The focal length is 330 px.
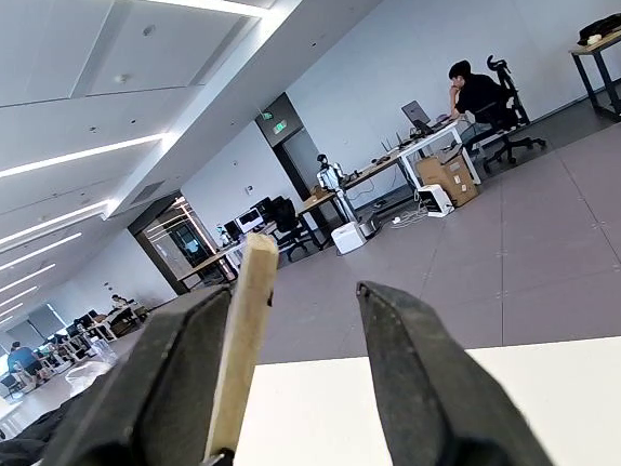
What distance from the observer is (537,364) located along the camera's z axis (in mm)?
357

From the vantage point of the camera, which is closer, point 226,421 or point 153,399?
point 153,399

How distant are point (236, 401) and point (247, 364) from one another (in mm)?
13

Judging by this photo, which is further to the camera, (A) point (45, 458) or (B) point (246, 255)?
(B) point (246, 255)

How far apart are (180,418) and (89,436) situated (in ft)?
0.057

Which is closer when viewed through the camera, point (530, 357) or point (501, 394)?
point (501, 394)

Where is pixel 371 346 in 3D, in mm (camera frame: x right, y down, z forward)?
(17, 31, 89)

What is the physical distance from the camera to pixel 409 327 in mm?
68

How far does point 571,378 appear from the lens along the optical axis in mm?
324

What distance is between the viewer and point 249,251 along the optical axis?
0.383 feet

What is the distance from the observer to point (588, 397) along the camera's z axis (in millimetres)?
299

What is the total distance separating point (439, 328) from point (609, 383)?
14.31 inches

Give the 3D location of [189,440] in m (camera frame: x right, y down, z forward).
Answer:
(-0.026, 0.045, 0.067)

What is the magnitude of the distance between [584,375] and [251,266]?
379mm

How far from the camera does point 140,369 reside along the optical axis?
5.9 cm

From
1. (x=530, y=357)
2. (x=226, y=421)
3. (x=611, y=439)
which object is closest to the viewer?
(x=226, y=421)

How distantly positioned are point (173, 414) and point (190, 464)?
0.017 metres

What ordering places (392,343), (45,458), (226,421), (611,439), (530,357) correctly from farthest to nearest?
(530,357) > (611,439) > (226,421) > (392,343) > (45,458)

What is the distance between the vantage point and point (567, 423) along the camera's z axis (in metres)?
0.289

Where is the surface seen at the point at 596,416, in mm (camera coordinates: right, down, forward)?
(253, 162, 280)

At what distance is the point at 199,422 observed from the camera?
72 mm

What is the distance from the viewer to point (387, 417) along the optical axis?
2.98 inches
